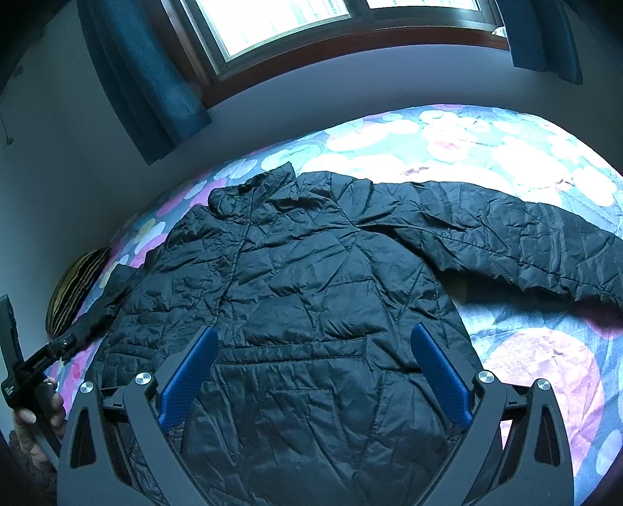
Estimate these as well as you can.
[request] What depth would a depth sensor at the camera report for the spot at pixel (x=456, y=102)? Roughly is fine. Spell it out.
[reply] fifty-three centimetres
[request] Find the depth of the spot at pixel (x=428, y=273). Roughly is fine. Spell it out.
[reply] twenty-one centimetres
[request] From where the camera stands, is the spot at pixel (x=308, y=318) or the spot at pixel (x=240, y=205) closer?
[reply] the spot at pixel (x=308, y=318)
